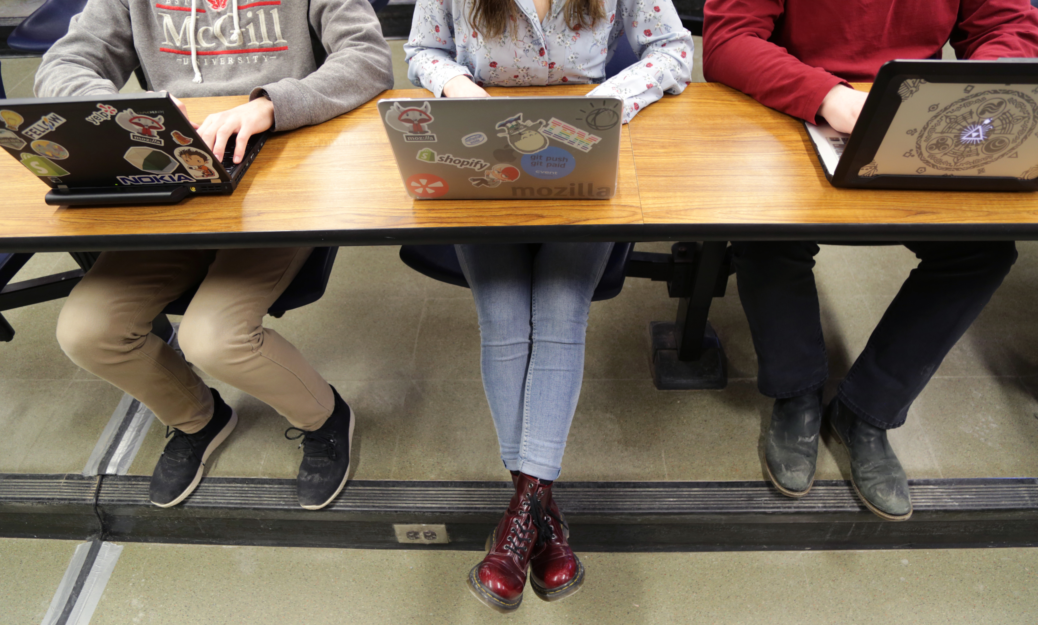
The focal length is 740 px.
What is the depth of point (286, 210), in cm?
103.5
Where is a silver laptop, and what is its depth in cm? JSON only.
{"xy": [504, 145], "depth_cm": 93.5}
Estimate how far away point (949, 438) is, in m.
1.45
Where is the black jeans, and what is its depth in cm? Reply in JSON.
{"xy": [894, 336], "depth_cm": 126.2}
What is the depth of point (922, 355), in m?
1.24
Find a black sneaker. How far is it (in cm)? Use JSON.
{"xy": [325, 457], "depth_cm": 141.7}
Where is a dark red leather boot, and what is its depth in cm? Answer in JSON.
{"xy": [513, 546], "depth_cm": 115.4}
